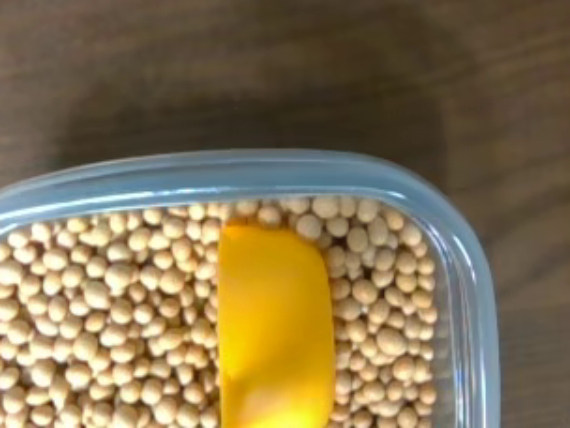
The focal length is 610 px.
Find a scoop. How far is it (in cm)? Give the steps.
Location: (274, 295)
Opposite edges: (221, 379), (332, 376)
Size in the image = sqrt((332 - 221)^2 + (379 - 376)^2) = 111 px
Physical size ≈ 3.1 cm
Distance from the camera = focal length * physical size / size in the image = 610 * 3.1 / 111 = 17.0 cm
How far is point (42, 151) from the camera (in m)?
0.231
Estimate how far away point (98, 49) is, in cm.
22.5
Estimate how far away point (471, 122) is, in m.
0.227
